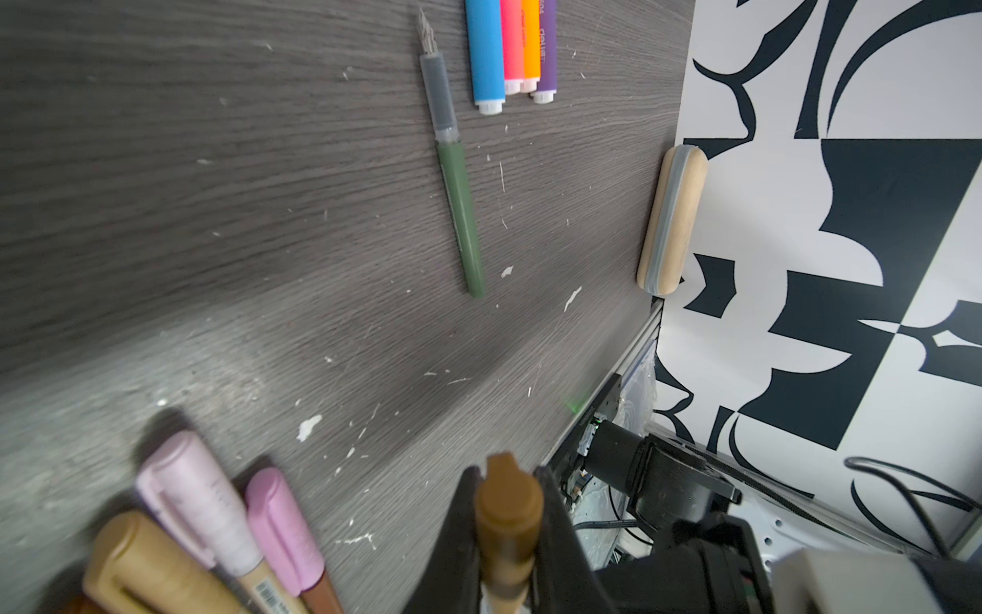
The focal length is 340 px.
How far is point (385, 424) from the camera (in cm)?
17.6
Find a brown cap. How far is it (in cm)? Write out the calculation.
Location: (509, 491)
Edge pixels: (476, 524), (538, 533)
Apparent size = sqrt((538 - 476)^2 + (533 - 524)^2) = 63 px
Actual size: about 1.2 cm
Depth = focal length * actual size / apparent size = 340 * 1.2 / 63 = 6.5 cm
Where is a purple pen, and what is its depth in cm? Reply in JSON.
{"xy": [543, 94], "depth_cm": 19.9}
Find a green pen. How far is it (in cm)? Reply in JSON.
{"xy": [431, 60], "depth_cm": 14.1}
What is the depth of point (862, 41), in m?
0.38
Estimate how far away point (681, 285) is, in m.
0.59
